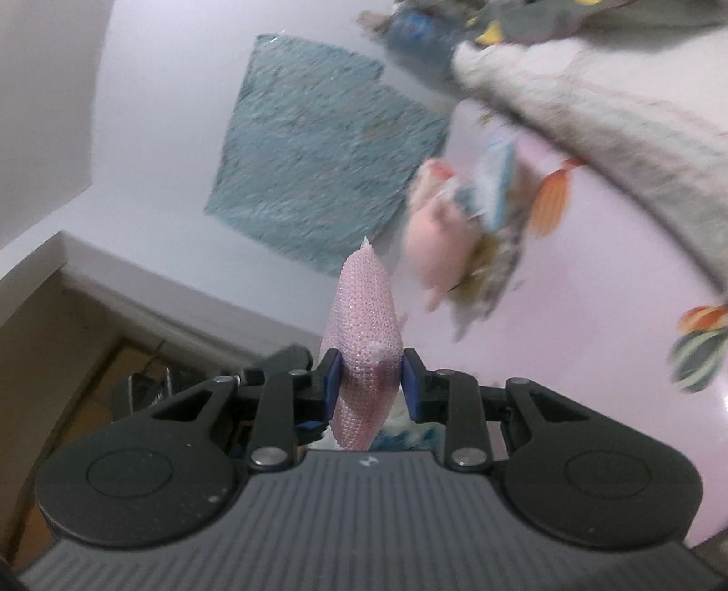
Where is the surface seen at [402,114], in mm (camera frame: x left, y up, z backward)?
(-162, 915, -1547)

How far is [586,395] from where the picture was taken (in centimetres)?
19.1

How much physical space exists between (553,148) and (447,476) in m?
0.384

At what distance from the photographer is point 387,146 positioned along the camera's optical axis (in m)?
1.646

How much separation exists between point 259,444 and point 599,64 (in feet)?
1.021

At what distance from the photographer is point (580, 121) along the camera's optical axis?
21.3 centimetres

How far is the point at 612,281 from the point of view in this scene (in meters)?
0.196

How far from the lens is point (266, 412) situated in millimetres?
75

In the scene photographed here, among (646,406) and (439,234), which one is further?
(439,234)

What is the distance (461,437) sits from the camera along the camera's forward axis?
67 millimetres

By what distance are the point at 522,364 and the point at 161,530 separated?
0.307m

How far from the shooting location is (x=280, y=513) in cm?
4.4

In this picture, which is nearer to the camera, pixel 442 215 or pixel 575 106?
pixel 575 106

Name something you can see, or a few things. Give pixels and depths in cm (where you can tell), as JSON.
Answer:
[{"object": "teal fringed cloth", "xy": [315, 167]}, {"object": "pink textured sponge", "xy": [364, 345], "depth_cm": 13.2}]

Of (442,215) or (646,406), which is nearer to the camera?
(646,406)

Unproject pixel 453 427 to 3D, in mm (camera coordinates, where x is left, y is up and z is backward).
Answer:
(-19, -30, -72)

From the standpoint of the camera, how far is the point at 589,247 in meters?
0.230

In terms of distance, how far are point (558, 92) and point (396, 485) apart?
1.050 feet
